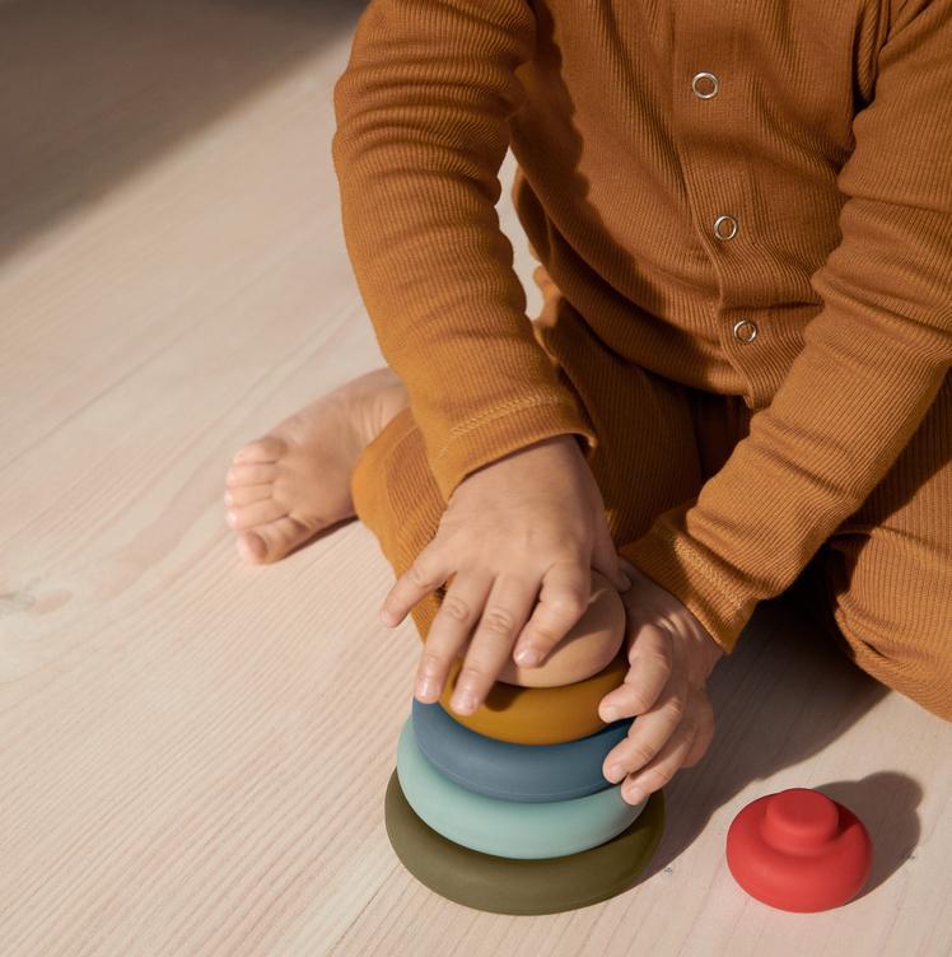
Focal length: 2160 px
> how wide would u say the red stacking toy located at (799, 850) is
I'd say 5.4 centimetres.
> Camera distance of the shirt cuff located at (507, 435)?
Around 80.1 centimetres.
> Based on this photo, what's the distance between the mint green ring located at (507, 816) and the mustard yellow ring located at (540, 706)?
4.5 centimetres
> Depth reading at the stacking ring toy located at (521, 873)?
I'd estimate 80.3 centimetres.
